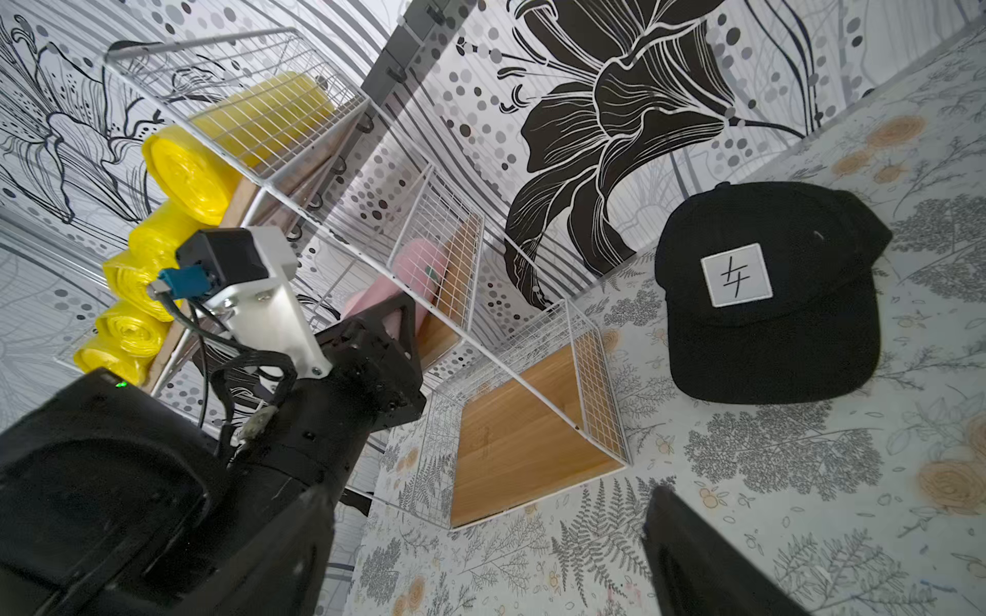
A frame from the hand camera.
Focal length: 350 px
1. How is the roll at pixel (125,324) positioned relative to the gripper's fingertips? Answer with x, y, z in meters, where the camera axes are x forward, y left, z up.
(0.190, 0.301, 0.038)
